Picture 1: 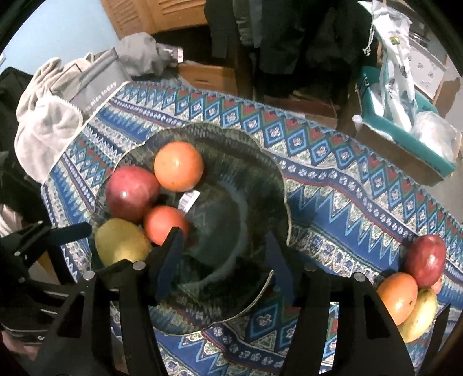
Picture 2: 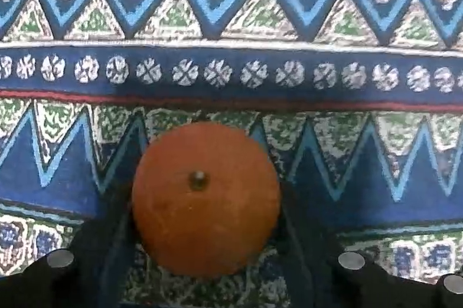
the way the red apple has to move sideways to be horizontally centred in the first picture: right.
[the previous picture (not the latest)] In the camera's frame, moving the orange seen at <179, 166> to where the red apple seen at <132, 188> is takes 5 cm to the left, 3 cm down and 2 cm back.
